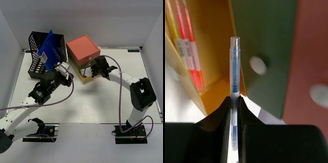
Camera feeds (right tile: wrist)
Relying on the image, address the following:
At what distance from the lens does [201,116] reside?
0.284m

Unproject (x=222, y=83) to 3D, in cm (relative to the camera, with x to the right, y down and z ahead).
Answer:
(-4.9, 0.4, 26.6)

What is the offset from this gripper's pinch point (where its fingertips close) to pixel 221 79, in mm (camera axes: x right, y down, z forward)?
(-38, -22, 122)

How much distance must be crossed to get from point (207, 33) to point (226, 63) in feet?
0.239

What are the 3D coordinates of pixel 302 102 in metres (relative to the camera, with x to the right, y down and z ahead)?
(0.060, 0.022, 0.144)

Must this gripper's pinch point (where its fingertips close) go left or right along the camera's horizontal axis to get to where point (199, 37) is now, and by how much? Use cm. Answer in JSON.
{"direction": "left", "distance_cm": 5.9}

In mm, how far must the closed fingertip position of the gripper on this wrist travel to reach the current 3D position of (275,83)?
51

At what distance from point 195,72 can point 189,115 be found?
0.094 meters

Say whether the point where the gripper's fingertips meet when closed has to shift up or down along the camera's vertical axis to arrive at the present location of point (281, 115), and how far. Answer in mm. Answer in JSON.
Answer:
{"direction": "down", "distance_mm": 29}

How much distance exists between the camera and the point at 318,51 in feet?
0.333

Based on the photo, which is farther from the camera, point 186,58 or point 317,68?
point 186,58

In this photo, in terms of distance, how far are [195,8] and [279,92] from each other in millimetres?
158

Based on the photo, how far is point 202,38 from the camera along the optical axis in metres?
0.205

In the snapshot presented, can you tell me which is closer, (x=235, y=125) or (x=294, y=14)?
(x=294, y=14)

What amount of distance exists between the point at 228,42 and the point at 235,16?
0.347 feet

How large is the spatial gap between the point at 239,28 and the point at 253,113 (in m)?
0.381

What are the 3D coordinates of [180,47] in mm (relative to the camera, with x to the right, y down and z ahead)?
(-95, -48, 185)

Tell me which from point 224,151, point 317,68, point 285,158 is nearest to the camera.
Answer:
point 285,158

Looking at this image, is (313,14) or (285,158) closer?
(285,158)

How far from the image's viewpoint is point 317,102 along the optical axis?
122mm

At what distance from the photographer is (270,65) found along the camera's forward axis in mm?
146

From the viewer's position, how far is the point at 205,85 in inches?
9.84

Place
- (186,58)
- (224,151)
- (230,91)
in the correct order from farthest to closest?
(186,58)
(230,91)
(224,151)

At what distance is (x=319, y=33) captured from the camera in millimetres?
94

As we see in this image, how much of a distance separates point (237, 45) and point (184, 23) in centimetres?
11.0

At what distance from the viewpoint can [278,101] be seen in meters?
0.174

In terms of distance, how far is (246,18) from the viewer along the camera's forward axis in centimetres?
13.2
